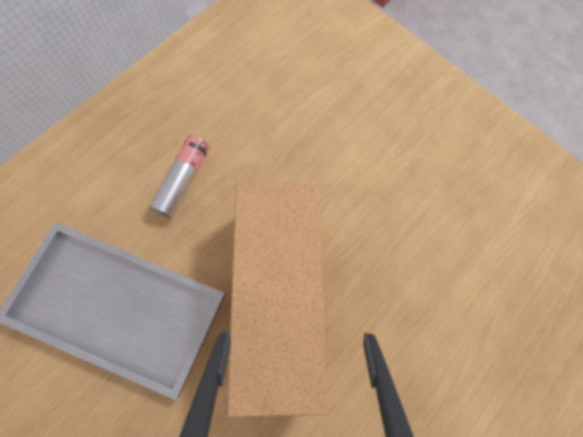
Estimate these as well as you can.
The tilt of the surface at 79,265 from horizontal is 0 deg.
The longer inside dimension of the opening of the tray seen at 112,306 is 0.134 m.
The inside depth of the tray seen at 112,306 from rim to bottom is 0.008 m.
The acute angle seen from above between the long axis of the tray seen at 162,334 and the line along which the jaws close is 22 deg.
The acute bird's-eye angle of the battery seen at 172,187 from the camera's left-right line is 68 deg.
